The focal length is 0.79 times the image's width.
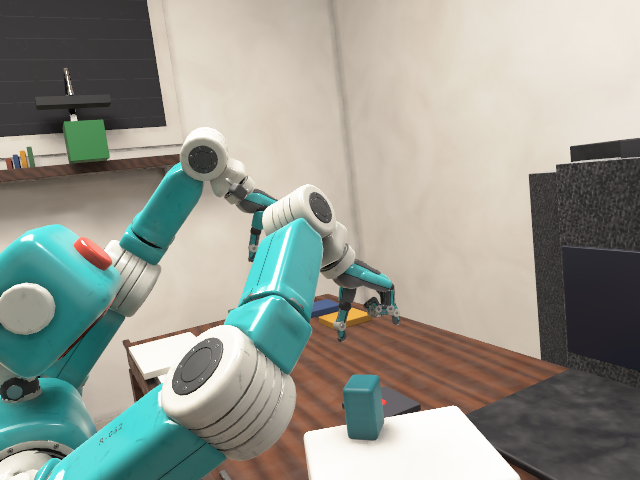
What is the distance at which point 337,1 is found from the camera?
3169 millimetres

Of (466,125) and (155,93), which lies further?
(155,93)

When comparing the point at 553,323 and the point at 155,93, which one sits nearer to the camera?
the point at 553,323

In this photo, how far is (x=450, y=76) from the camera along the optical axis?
2443 mm

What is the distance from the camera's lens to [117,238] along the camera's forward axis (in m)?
2.708

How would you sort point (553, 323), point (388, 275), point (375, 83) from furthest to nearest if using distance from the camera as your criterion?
point (388, 275) > point (375, 83) > point (553, 323)

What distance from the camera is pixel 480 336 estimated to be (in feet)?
8.406

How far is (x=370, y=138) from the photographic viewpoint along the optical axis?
310.7 cm

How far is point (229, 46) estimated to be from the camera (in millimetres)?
2934

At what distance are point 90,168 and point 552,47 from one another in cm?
205.8

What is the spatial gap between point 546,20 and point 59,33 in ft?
7.310

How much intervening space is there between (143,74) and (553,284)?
7.499 ft

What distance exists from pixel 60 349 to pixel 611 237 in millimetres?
1156

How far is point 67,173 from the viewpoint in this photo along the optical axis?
2.346 metres

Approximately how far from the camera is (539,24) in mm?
1986

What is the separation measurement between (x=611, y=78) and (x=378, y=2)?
1461 mm

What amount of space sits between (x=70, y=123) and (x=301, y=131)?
4.540ft

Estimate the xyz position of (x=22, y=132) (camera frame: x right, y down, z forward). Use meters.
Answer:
(-1.435, -0.519, 2.456)

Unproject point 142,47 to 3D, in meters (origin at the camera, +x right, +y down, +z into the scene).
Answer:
(-0.938, -1.017, 2.691)

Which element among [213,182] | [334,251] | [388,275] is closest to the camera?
[334,251]

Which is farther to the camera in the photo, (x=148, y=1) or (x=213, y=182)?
(x=148, y=1)

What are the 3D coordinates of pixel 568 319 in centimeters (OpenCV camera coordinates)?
(50.0, 16.0, 102.5)

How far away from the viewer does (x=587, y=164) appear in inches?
47.20
